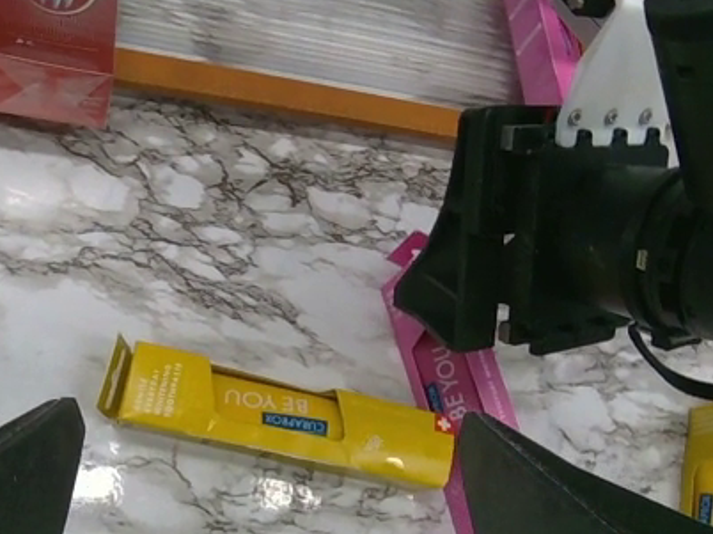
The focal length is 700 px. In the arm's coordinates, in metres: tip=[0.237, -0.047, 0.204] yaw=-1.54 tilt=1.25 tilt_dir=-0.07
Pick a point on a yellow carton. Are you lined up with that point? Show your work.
Yellow carton: at (164, 389)
Spot straight below the gripper: (159, 523)
Offset right in the picture ≈ -0.005 m
Offset up in the picture ≈ 0.054 m
Picture right, in the arm's axes = (cos(yaw), sin(yaw)) = (cos(-1.54), sin(-1.54)) = (0.031, -1.000)
Picture up, in the arm's axes = (-sin(yaw), cos(yaw)) = (1.000, 0.031)
Move = offset right × picture right + offset up × picture up = -0.005 × (0.031, -1.000) + 0.054 × (1.000, 0.031) = (0.054, 0.007) m
Target = tip + move = (0.237, -0.047) + (0.054, 0.007) = (0.291, -0.040) m
Length of the move = √(0.054² + 0.007²) = 0.054 m
Lined up (within 0.02 m)? 0.054 ≥ 0.02, so no
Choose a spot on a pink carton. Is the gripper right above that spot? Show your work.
Pink carton: at (451, 384)
Spot straight below the gripper: (159, 523)
Offset right in the picture ≈ 0.143 m
Offset up in the picture ≈ 0.072 m
Picture right, in the arm's axes = (cos(yaw), sin(yaw)) = (cos(-1.54), sin(-1.54)) = (0.031, -1.000)
Picture up, in the arm's axes = (-sin(yaw), cos(yaw)) = (1.000, 0.031)
Move = offset right × picture right + offset up × picture up = 0.143 × (0.031, -1.000) + 0.072 × (1.000, 0.031) = (0.076, -0.141) m
Target = tip + move = (0.237, -0.047) + (0.076, -0.141) = (0.313, -0.188) m
Length of the move = √(0.076² + (-0.141)²) = 0.160 m
Lined up (within 0.02 m)? 0.160 ≥ 0.02, so no
